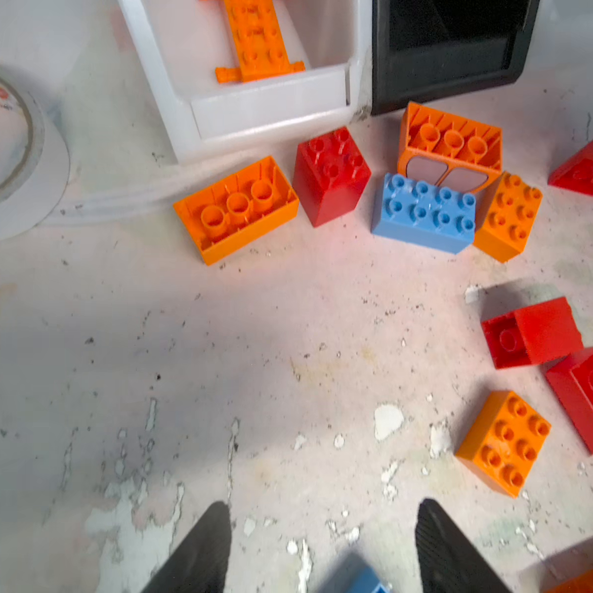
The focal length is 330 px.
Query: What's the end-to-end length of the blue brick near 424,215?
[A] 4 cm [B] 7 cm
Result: [B] 7 cm
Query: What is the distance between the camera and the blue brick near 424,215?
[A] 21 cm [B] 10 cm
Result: [A] 21 cm
